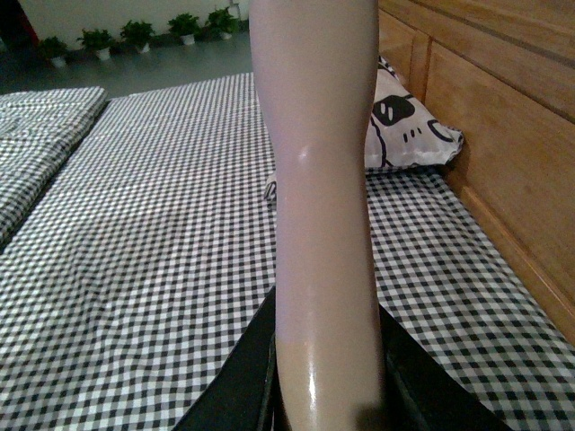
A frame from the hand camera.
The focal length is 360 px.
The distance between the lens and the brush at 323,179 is 9 cm.
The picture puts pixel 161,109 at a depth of 136 cm.
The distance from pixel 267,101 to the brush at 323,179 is 3 cm.
